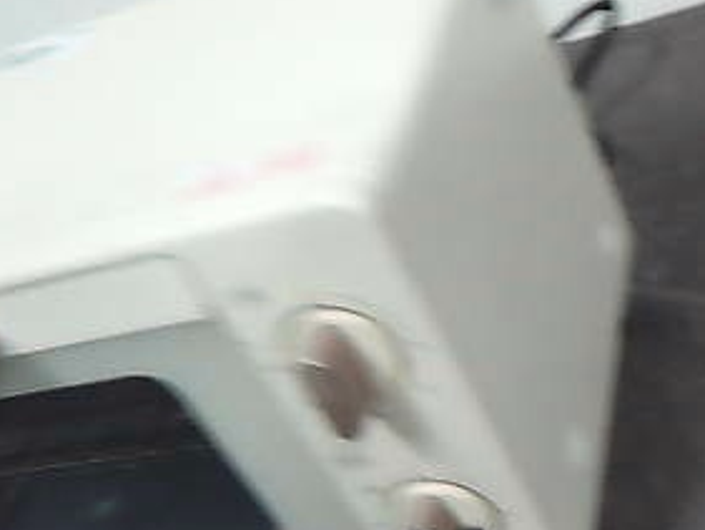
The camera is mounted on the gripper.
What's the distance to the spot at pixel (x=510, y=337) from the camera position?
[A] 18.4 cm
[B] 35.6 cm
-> [B] 35.6 cm
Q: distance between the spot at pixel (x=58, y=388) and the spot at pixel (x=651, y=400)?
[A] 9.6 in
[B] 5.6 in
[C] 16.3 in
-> [A] 9.6 in
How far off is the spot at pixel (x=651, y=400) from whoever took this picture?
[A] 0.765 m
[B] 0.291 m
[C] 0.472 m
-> [C] 0.472 m
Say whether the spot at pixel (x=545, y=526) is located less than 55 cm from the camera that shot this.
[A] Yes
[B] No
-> [A] Yes
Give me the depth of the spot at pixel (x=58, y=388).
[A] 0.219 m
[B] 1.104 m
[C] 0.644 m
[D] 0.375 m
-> [D] 0.375 m
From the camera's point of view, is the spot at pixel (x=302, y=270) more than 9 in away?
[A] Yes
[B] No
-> [A] Yes
